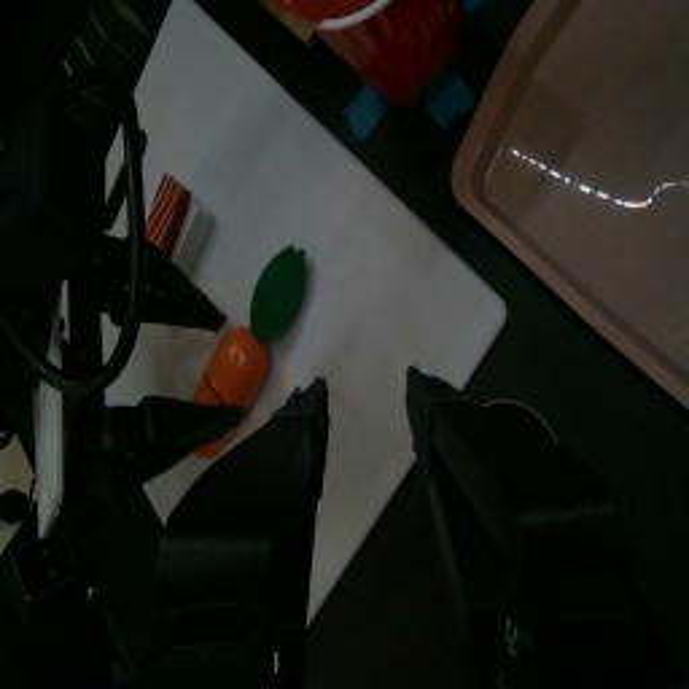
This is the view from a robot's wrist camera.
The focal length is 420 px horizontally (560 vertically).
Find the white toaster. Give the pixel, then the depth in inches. White toaster not found.
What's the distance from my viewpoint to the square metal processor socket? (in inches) Can't see any square metal processor socket.
